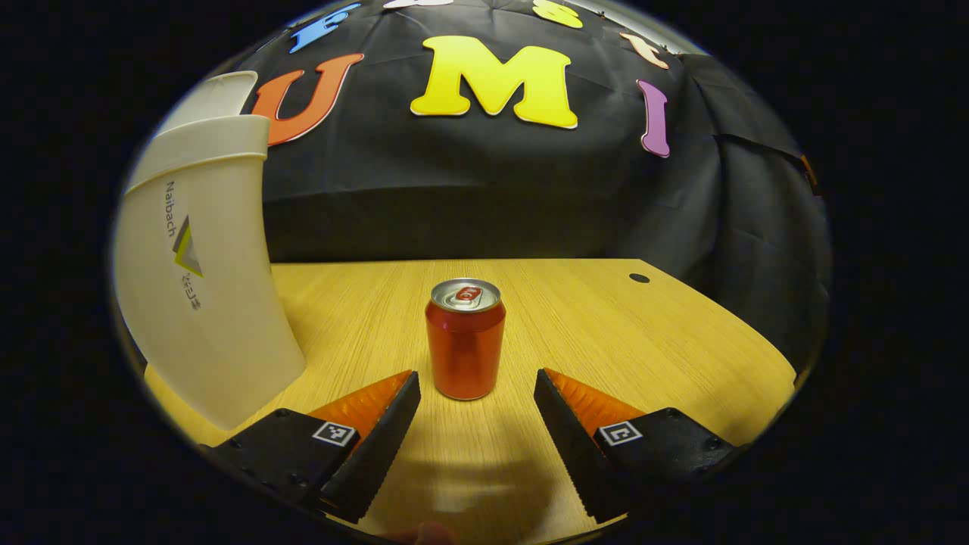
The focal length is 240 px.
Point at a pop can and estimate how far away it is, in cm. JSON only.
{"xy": [465, 348], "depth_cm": 16.3}
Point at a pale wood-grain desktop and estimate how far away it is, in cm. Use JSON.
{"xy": [606, 333], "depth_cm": 29.5}
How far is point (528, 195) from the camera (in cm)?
46.2
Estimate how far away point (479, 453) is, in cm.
14.0
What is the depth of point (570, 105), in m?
0.360
